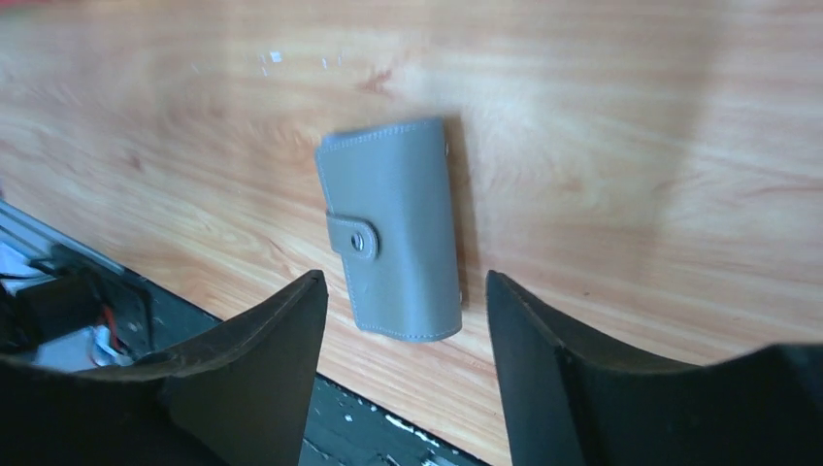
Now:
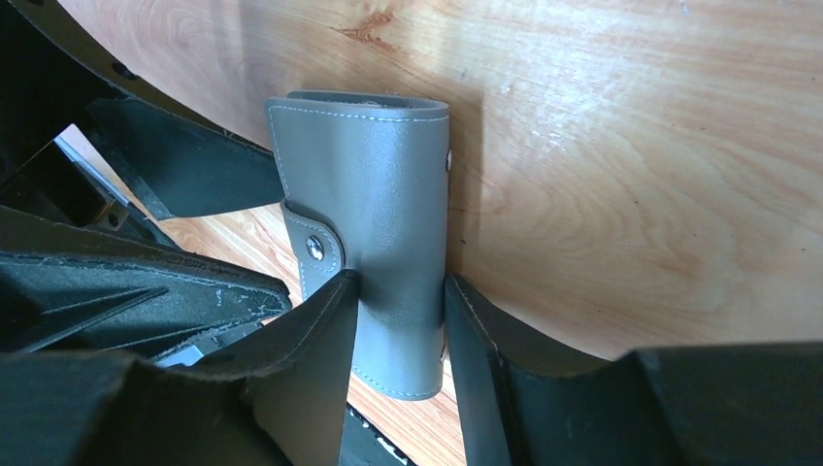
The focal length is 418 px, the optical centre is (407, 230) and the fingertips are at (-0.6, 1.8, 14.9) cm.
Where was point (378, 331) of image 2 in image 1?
[403, 285]
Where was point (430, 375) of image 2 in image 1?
[448, 317]
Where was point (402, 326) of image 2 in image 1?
[422, 273]
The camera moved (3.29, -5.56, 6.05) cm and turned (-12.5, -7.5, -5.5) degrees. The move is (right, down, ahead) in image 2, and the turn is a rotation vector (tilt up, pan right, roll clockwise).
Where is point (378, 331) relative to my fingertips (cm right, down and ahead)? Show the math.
Same point in image 1: (403, 285)
Lens distortion: small
With the camera's turn undone = (403, 285) rotated by (12.5, 7.5, 5.5) degrees = (457, 195)
Shift in y = 195 - 331 = -136 px
Pixels from centre = 195 - 230 = -35 px
Depth = (focal length × move down - pixels from centre × move ahead) / shift = (418 × (-5.56) - (-35) × 6.05) / (-136) = (-2324.08 - (-211.75)) / (-136) = -2112.33 / (-136) = 15.5 cm
Right of the camera = (x - centre x) × depth / focal length = (378 - 407) × 15.5 / 418 = -1.1 cm
Down from the camera = (y - centre y) × depth / focal length = (331 - 230) × 15.5 / 418 = 3.7 cm
Offset = (right, down, depth) - fingertips = (-1.1, 3.7, 15.5) - (-0.6, 1.8, 14.9) = (-0.5, 1.9, 0.6) cm
Would the fingertips close on that exact spot? maybe
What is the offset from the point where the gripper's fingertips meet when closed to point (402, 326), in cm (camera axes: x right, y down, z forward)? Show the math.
Same point in image 1: (422, 273)
Lens distortion: small
With the camera's turn undone = (422, 273) rotated by (12.5, 7.5, 5.5) degrees = (478, 185)
Shift in y = 185 - 326 = -141 px
Pixels from centre = 185 - 230 = -45 px
Depth = (focal length × move down - pixels from centre × move ahead) / shift = (418 × (-5.56) - (-45) × 6.05) / (-141) = (-2324.08 - (-272.25)) / (-141) = -2051.83 / (-141) = 14.6 cm
Right of the camera = (x - centre x) × depth / focal length = (402 - 407) × 14.6 / 418 = -0.2 cm
Down from the camera = (y - centre y) × depth / focal length = (326 - 230) × 14.6 / 418 = 3.4 cm
Offset = (right, down, depth) - fingertips = (-0.2, 3.4, 14.6) - (-0.6, 1.8, 14.9) = (0.4, 1.6, -0.3) cm
Would the fingertips close on that exact spot? yes
